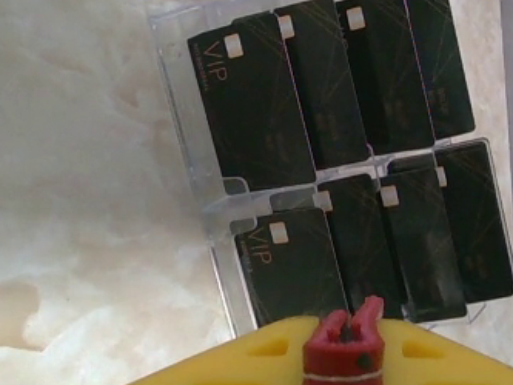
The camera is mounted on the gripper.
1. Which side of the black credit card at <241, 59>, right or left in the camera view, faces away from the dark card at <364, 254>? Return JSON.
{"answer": "left"}
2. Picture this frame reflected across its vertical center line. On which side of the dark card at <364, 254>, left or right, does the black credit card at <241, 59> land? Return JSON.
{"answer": "right"}
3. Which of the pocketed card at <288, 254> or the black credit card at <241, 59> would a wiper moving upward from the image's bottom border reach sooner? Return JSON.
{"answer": "the pocketed card"}
